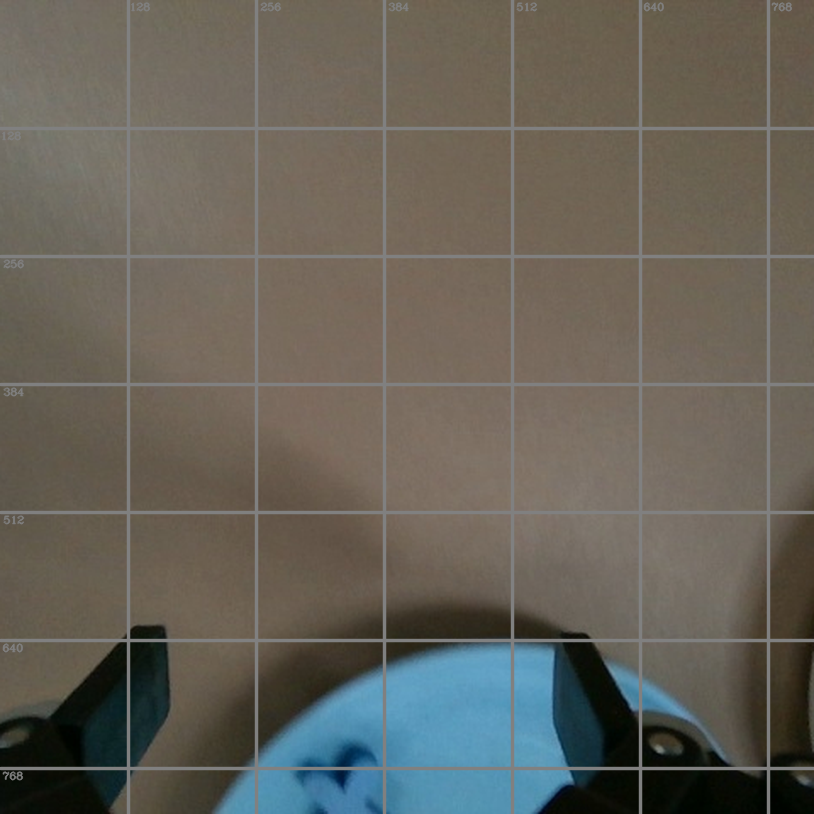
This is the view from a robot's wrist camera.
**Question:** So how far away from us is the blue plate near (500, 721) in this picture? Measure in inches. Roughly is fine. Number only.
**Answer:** 9

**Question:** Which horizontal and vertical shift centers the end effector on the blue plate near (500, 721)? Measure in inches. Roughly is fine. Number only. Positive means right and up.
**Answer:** 2, -2

